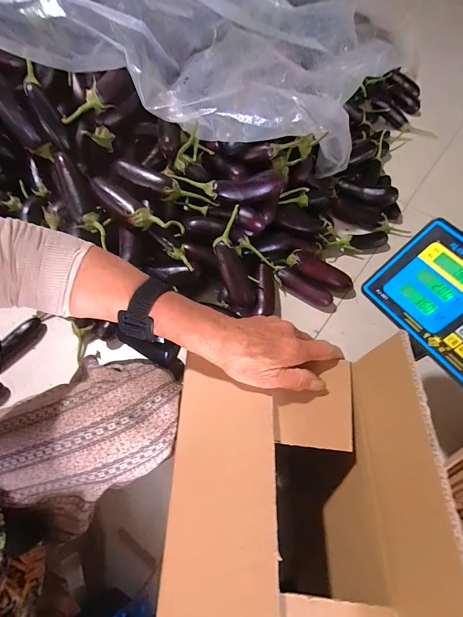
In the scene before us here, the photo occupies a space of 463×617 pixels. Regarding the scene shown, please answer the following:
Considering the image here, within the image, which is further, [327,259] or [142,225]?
[327,259]

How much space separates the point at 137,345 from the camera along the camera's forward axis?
0.325m

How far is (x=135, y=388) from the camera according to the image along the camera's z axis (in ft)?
0.883

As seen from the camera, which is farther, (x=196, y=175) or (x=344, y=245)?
(x=344, y=245)

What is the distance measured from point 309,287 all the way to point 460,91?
1.457 meters

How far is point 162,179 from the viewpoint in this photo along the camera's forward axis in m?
0.715

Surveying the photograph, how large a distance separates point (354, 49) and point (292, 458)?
1.325 m

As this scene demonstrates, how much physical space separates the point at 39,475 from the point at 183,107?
2.433ft

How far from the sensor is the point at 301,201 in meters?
0.872

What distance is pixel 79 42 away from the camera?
63.9cm

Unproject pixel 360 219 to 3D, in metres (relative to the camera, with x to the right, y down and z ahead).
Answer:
(0.433, -0.299, 0.986)

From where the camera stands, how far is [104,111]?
2.308 ft

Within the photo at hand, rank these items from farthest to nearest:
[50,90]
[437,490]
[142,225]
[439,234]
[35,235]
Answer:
[50,90], [142,225], [439,234], [35,235], [437,490]

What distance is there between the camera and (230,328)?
286 millimetres

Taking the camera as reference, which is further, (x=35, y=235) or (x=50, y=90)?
(x=50, y=90)

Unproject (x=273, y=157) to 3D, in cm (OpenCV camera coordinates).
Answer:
(11.4, -40.8, 79.1)

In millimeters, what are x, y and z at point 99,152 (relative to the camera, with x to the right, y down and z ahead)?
(-325, -383, 720)

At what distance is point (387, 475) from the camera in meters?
0.251

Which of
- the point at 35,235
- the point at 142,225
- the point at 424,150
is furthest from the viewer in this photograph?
the point at 424,150

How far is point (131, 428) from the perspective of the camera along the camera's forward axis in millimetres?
252

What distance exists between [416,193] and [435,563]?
43.61 inches

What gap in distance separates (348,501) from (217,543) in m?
0.154

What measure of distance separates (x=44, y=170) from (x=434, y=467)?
95.4 centimetres
